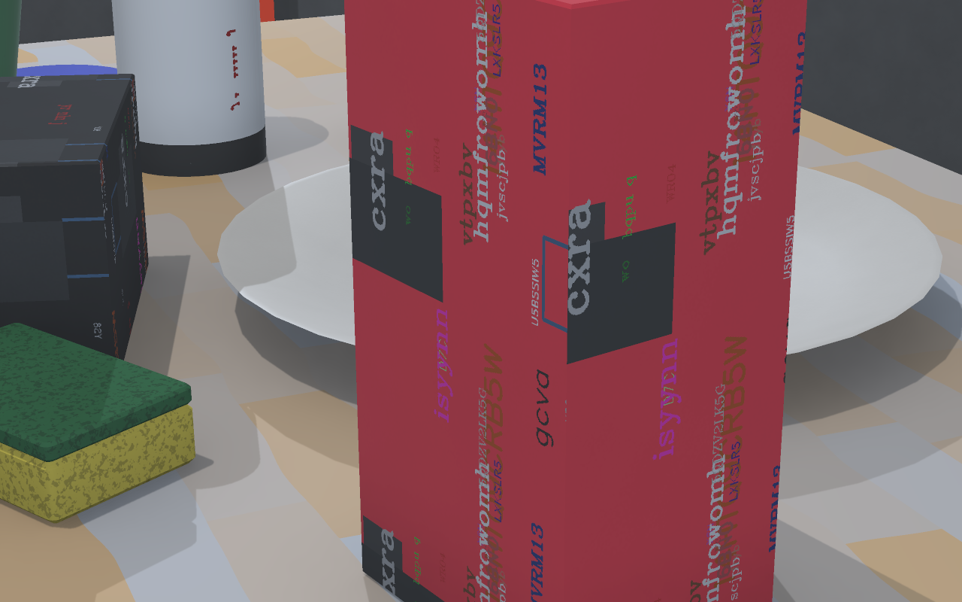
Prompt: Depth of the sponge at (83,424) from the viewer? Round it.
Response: About 0.51 m

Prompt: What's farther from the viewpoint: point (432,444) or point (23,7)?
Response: Point (23,7)

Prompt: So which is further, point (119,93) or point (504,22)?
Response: Point (119,93)

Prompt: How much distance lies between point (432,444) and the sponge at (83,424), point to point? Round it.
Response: About 0.13 m

